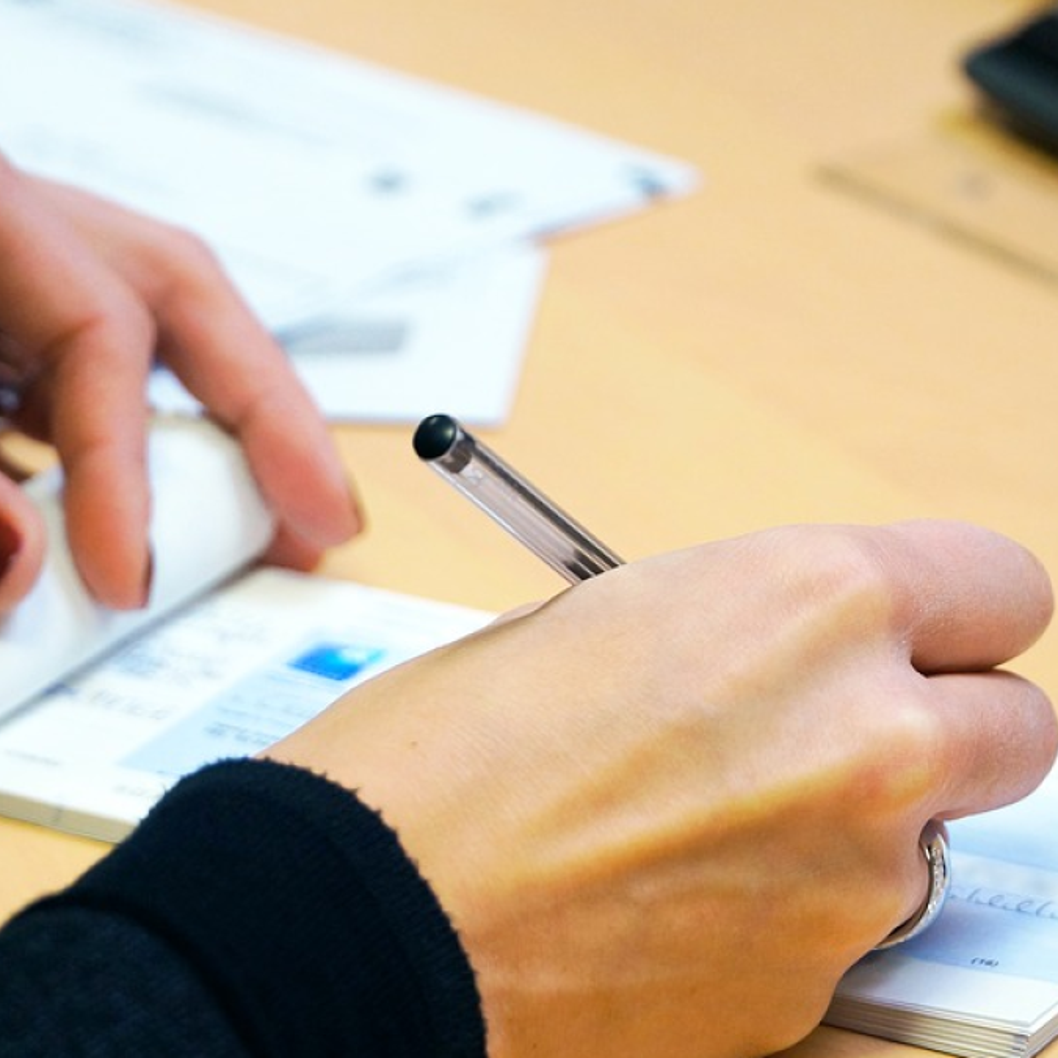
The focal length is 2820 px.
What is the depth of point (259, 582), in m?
0.44
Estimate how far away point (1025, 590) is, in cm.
37.4
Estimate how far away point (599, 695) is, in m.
0.36
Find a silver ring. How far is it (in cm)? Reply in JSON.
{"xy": [936, 889], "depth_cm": 36.3}
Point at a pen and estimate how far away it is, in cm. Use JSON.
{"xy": [511, 499], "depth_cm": 37.7}
